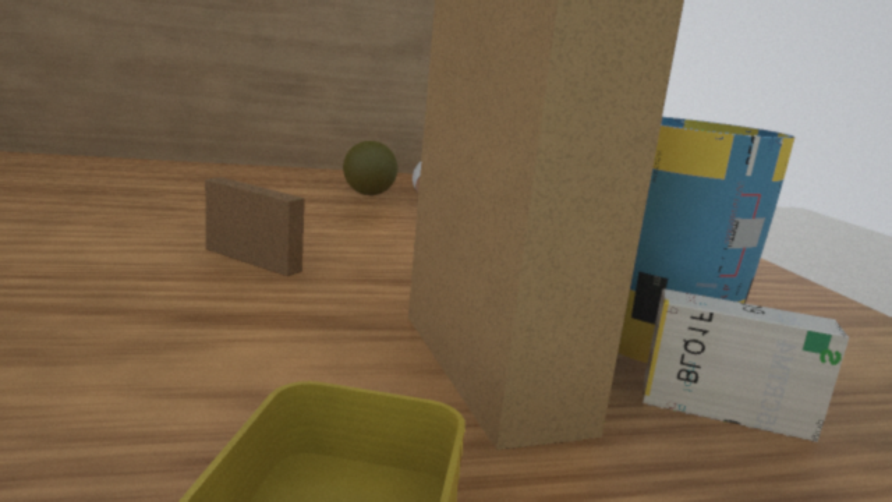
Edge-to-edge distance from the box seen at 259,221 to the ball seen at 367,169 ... 241 millimetres
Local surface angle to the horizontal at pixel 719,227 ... 88°
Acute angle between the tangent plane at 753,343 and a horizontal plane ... 90°
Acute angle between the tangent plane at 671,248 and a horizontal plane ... 87°
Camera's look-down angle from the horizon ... 17°
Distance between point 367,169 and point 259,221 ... 274 millimetres
